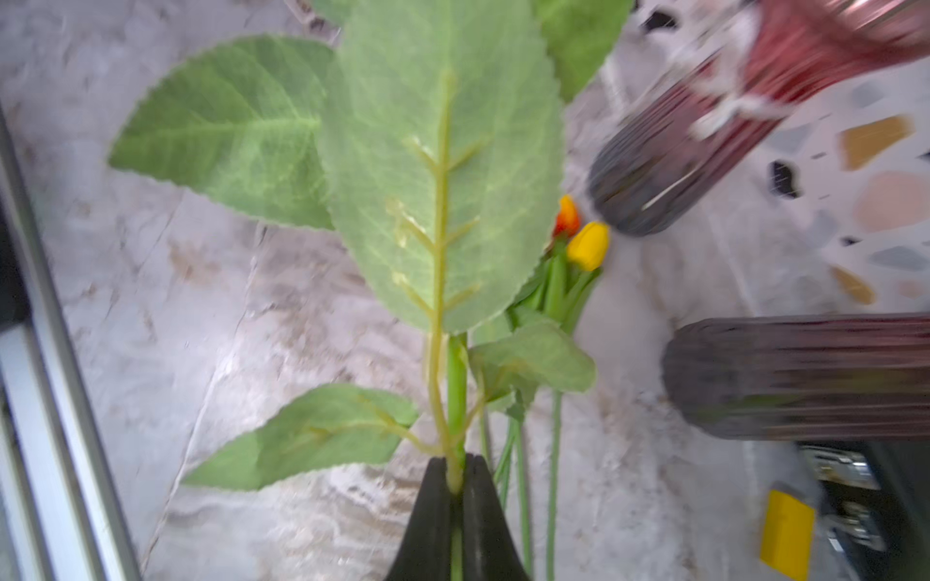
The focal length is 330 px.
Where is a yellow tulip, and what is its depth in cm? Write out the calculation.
Location: (589, 245)
Opposite edges: (577, 264), (605, 224)
Apparent span = √((605 − 577)² + (264 − 224)²) = 49 px
Real span ≈ 4.5 cm
Depth = focal length × real span ÷ apparent span = 330 × 4.5 ÷ 49 = 30.3 cm
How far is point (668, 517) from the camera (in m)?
0.29
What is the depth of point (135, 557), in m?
0.25
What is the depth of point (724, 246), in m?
0.37
